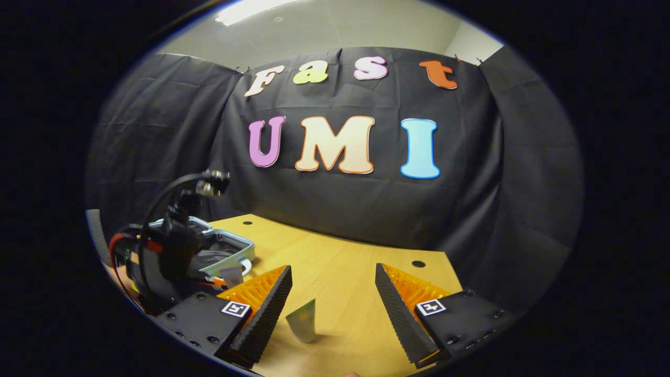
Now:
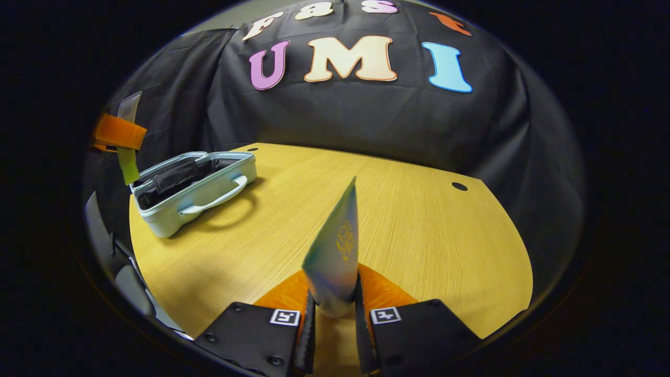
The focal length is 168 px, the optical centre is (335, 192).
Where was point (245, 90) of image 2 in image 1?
[244, 162]
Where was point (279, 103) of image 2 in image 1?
[273, 183]
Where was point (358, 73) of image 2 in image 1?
[340, 165]
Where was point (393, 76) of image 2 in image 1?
[370, 168]
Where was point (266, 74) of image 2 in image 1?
[263, 151]
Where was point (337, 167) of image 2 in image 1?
[318, 253]
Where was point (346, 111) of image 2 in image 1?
[329, 201]
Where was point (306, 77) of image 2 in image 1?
[297, 165]
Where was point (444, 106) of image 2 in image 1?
[411, 195]
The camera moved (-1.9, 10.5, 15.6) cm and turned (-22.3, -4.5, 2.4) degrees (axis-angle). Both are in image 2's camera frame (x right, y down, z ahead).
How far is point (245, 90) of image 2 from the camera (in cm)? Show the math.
Match in image 1: (244, 162)
Lens distortion: too large to triangulate
Estimated depth: about 64.8 cm
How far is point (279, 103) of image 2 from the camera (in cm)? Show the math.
Match in image 1: (273, 183)
Lens distortion: too large to triangulate
Estimated depth: about 64.7 cm
